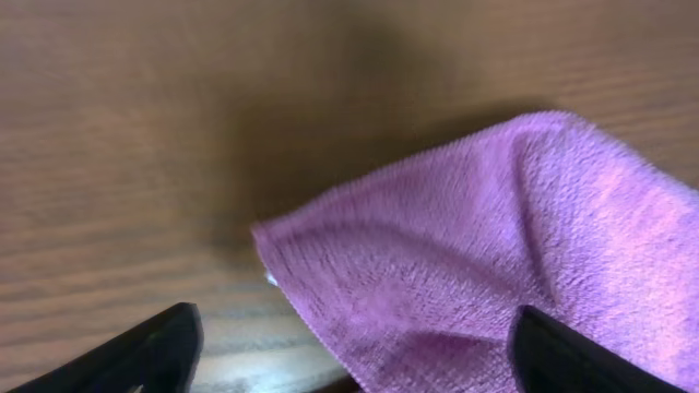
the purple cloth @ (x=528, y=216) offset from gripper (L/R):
Right: 82mm
